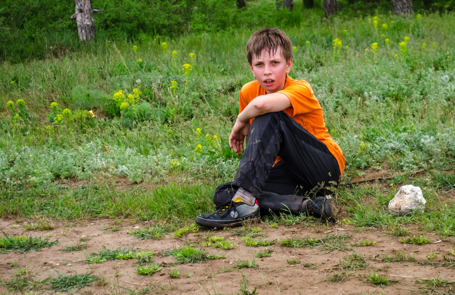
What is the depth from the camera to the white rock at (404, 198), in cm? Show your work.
Edge pixels: (388, 203), (425, 203)
Actual size parallel to the image plane ≈ 28.5 cm
Size in pixels = 425 - 388 = 37 px
Focal length ≈ 390 px
Distance from the camera = focal length × actual size / size in pixels = 390 × 28.5 / 37 = 300.4 cm
